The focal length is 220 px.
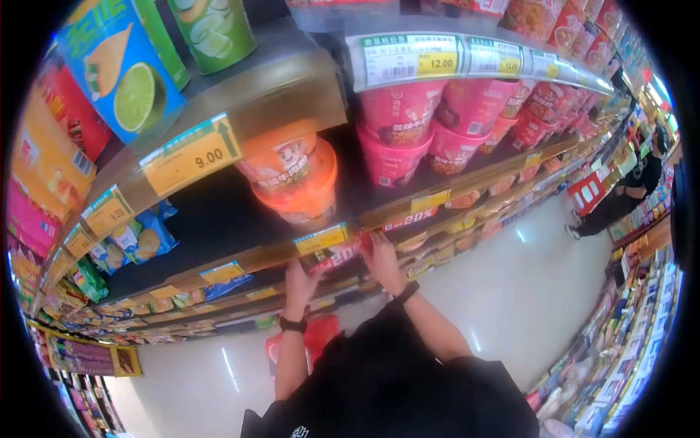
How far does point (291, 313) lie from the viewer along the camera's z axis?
44.2 centimetres

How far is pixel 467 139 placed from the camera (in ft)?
0.946

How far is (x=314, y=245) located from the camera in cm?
36.9

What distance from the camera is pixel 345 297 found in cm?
126.0

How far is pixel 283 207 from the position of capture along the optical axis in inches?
10.41

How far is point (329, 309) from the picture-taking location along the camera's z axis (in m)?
1.300

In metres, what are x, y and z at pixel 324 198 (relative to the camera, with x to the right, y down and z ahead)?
(-0.031, -0.021, 0.298)

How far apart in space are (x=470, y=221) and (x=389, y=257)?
0.484 metres

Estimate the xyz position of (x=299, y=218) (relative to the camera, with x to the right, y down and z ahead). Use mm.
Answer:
(-65, 6, 298)

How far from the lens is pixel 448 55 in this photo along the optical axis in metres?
0.128

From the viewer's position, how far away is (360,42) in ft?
0.367

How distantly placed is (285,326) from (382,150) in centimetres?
41.5

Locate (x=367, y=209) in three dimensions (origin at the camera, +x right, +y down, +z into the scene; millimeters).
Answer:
(37, -9, 433)

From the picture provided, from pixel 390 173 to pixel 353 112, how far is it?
112mm

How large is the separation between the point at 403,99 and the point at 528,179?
30.74 inches

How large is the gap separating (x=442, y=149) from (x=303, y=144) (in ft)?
0.796

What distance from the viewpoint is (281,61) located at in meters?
0.164
